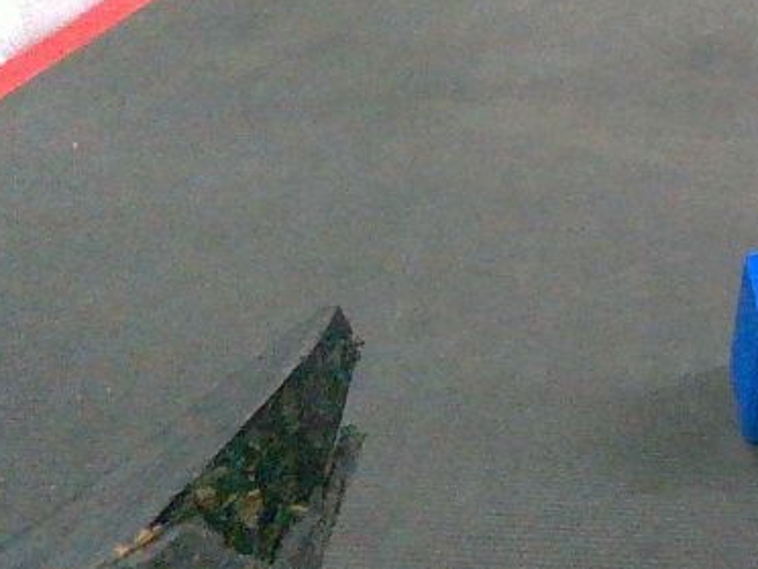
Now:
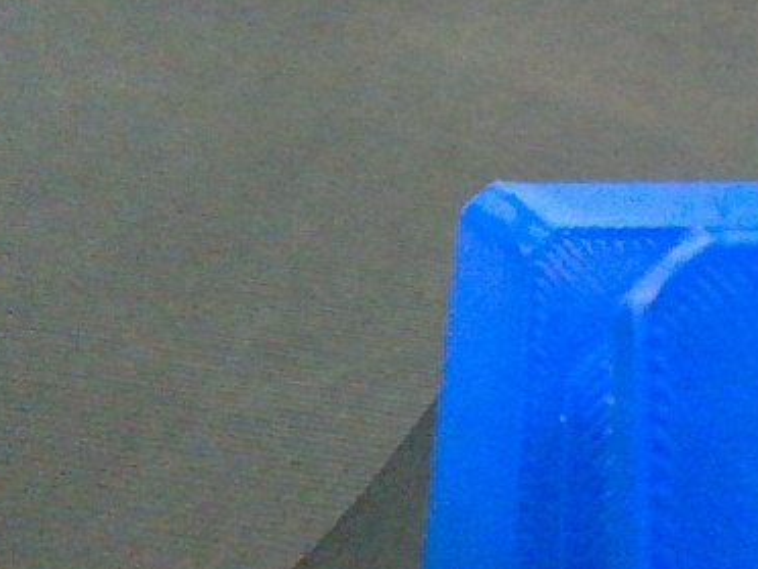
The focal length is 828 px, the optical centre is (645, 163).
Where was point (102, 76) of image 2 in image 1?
[237, 165]
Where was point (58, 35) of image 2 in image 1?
[194, 141]
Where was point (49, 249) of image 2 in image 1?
[237, 276]
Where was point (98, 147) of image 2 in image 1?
[250, 211]
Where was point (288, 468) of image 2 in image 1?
[448, 389]
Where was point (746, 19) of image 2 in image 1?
[720, 86]
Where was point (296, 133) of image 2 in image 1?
[396, 190]
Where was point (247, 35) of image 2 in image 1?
[339, 129]
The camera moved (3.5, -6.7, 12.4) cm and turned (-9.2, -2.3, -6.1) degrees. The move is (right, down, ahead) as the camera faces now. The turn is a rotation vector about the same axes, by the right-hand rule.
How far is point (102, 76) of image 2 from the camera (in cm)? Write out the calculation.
Same point in image 1: (237, 165)
Lens distortion: small
With the camera's turn undone = (237, 165) rotated by (9.2, 2.3, 6.1) degrees = (280, -9)
Disparity in x = 280 - 102 = 178 px
Pixels from centre = 280 - 645 = -365 px
Depth = (focal length * move right - pixels from centre * move ahead) / disparity = (828 * 3.5 - (-365) * 12.4) / 178 = (2898 - (-4526)) / 178 = 7424 / 178 = 41.7 cm
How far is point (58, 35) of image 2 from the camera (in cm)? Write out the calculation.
Same point in image 1: (194, 141)
Lens distortion: small
With the camera's turn undone = (194, 141) rotated by (9.2, 2.3, 6.1) degrees = (239, -38)
Disparity in x = 239 - 58 = 181 px
Pixels from centre = 239 - 645 = -406 px
Depth = (focal length * move right - pixels from centre * move ahead) / disparity = (828 * 3.5 - (-406) * 12.4) / 181 = (2898 - (-5034.4)) / 181 = 7932.4 / 181 = 43.8 cm
